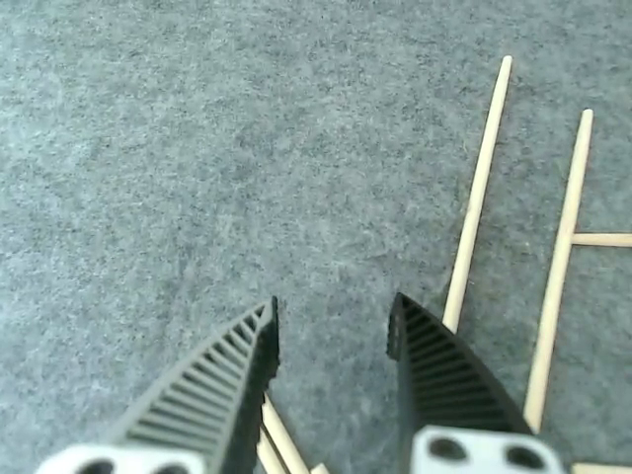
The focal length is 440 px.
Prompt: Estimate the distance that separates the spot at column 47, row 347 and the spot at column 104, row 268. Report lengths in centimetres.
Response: Best guess: 3.7cm.

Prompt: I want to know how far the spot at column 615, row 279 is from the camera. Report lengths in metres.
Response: It's roughly 0.189m from the lens.

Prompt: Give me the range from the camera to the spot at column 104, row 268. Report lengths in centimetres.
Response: It's roughly 19.0cm from the lens.

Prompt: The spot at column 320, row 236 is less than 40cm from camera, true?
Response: Yes

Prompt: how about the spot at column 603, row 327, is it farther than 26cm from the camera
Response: No

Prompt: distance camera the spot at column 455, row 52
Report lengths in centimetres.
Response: Estimated at 23.8cm.

